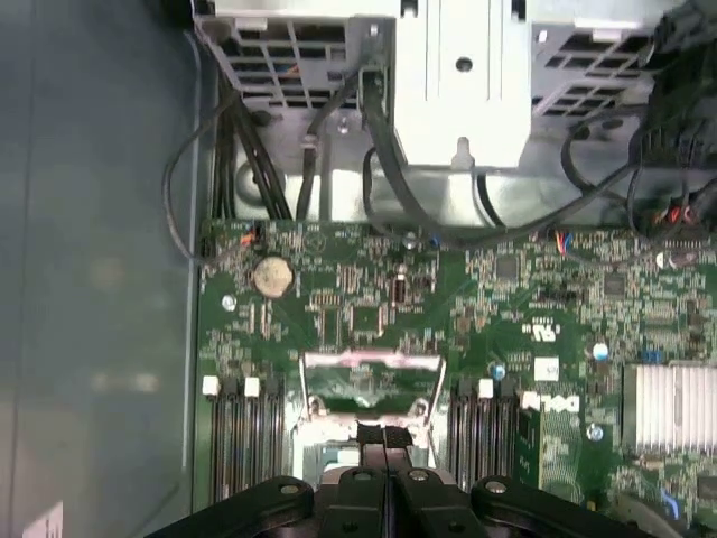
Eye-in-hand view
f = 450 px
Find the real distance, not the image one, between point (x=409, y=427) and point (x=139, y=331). 13.9 cm
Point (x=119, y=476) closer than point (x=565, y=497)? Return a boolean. true
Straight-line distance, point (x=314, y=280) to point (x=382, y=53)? 11.5 cm
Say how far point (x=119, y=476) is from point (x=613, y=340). 24.4 cm
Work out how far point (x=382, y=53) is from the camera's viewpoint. 18.1 cm
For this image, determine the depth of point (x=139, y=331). 18.0 cm
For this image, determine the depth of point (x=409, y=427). 23.1 cm
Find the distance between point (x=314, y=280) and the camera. 23.9 cm
